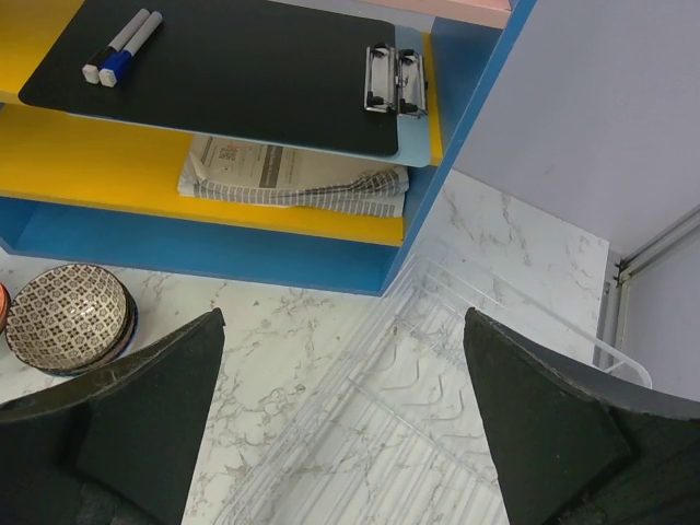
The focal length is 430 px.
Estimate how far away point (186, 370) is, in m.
0.116
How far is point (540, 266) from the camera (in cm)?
68.8
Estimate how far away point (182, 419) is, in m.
0.113
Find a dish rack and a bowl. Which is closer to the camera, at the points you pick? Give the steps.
Dish rack: pixel (385, 447), depth ≈ 50.9 cm
Bowl: pixel (67, 317), depth ≈ 45.6 cm
Compare the depths: 45.6 < 50.9
Answer: bowl
